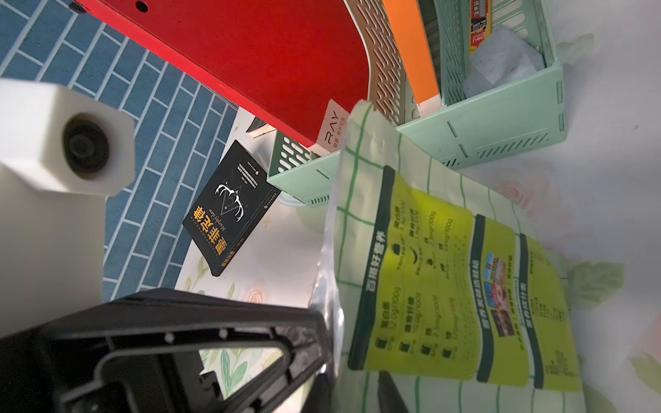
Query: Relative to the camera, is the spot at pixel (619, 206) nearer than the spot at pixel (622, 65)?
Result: Yep.
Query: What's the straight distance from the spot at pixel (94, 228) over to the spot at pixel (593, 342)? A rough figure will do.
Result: 0.31 m.
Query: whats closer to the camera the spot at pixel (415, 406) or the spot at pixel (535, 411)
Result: The spot at pixel (415, 406).
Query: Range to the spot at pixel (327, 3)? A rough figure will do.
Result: 0.35 m.
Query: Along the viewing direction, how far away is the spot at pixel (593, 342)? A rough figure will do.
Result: 0.19 m.
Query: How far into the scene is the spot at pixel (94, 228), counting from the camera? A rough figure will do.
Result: 0.12 m.
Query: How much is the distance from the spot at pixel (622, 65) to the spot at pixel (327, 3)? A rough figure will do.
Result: 0.31 m.
